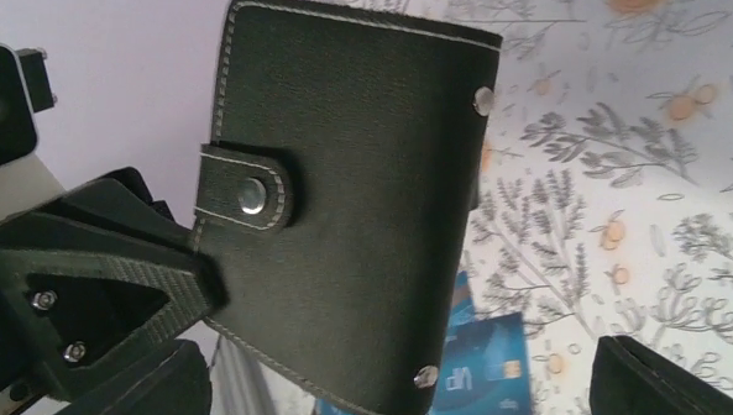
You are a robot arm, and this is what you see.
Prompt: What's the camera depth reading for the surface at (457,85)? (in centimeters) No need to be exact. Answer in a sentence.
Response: As far as I can tell, the surface at (457,85) is 13 cm from the camera.

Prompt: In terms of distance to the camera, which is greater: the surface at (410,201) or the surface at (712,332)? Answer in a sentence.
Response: Out of the surface at (410,201) and the surface at (712,332), the one further from the camera is the surface at (712,332).

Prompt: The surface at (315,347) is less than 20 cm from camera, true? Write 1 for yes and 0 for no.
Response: 1

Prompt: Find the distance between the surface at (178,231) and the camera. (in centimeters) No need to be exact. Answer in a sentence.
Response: In this image, the depth of the surface at (178,231) is roughly 17 cm.

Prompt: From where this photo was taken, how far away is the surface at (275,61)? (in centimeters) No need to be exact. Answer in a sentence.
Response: From the lens, the surface at (275,61) is about 14 cm away.

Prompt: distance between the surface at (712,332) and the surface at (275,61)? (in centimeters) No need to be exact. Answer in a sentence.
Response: distance from the surface at (712,332) to the surface at (275,61) is roughly 18 cm

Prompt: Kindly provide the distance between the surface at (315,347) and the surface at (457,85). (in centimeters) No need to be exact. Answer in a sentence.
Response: The segment joining the surface at (315,347) and the surface at (457,85) has a length of 8 cm.

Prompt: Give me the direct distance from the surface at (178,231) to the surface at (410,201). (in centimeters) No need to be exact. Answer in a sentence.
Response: The estimated distance from the surface at (410,201) to the surface at (178,231) is 8 cm.

